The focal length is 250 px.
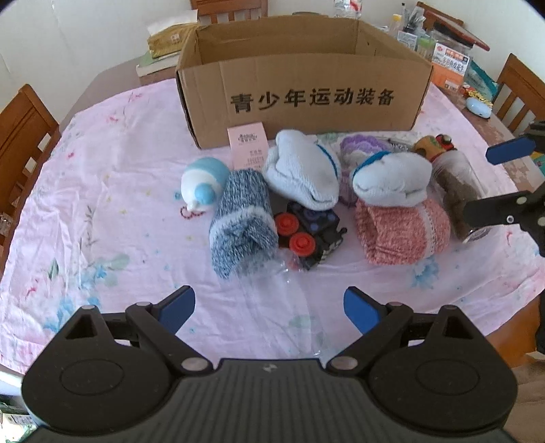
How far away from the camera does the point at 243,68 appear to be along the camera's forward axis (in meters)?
0.204

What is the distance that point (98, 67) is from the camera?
0.982 metres

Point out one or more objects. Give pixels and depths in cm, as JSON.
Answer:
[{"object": "blue-white bottle toy", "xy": [203, 181], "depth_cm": 20.4}, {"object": "blue-grey sock roll", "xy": [242, 222], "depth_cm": 16.8}, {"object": "pink sock roll", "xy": [402, 235], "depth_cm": 17.9}, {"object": "pink card box", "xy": [248, 145], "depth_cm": 24.0}, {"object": "open cardboard box", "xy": [307, 99], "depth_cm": 24.3}]

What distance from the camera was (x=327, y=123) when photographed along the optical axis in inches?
10.77

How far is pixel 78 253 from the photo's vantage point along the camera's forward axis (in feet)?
0.704

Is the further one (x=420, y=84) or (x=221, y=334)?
(x=420, y=84)

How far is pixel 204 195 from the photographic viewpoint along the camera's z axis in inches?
8.01

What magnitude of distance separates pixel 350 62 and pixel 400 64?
0.205 ft

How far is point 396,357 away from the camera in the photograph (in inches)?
2.26

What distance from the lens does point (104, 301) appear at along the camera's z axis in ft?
0.621

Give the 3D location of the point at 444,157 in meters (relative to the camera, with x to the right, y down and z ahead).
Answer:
(0.180, -0.073, 0.208)

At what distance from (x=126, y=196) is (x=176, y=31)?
0.443 meters

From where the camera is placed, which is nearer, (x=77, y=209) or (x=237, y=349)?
(x=237, y=349)

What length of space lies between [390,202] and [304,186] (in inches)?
2.57

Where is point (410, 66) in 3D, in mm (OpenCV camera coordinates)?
(158, -181, 207)

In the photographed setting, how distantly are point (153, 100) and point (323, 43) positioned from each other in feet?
1.033

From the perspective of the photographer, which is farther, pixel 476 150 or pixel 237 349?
pixel 476 150

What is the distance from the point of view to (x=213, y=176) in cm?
20.7
